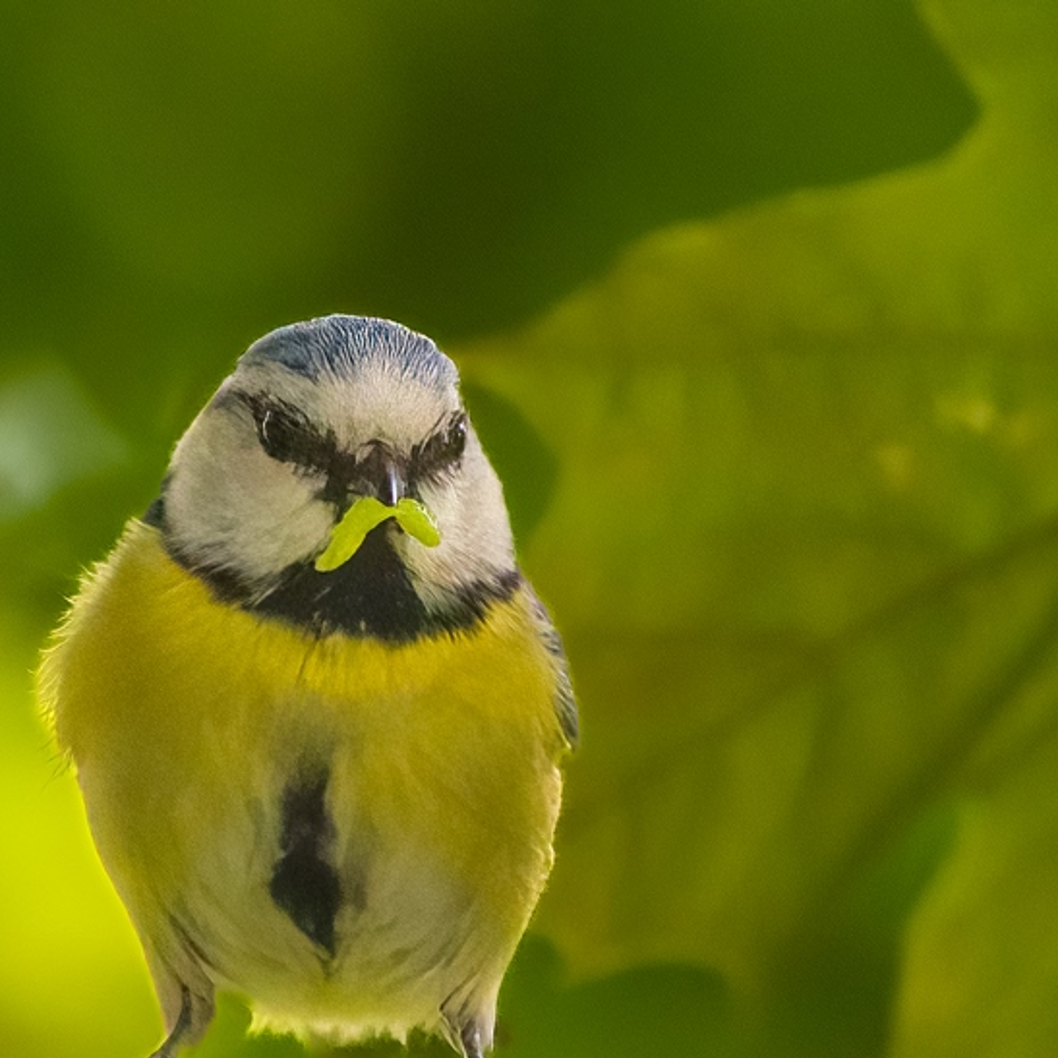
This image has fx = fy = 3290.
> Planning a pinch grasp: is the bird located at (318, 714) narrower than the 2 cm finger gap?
No.
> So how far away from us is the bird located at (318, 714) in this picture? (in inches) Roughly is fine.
13
